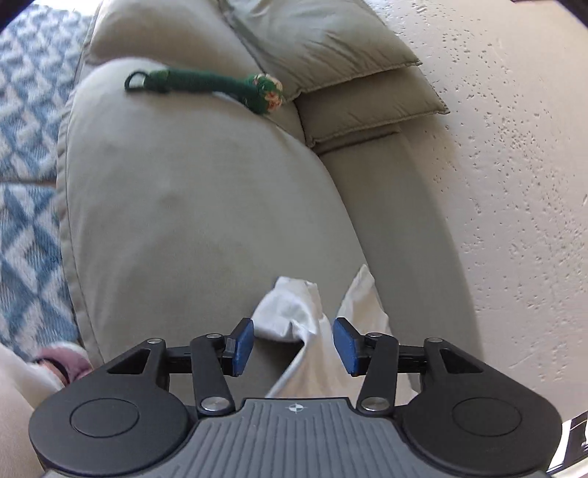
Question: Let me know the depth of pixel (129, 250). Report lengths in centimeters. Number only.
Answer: 14

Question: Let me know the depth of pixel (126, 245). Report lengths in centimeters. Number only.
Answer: 14

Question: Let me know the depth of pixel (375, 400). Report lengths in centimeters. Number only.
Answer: 6

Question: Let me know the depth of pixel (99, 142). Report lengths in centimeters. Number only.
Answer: 15

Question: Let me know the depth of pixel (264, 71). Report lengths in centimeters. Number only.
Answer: 50

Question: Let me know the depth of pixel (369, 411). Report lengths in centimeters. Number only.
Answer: 6

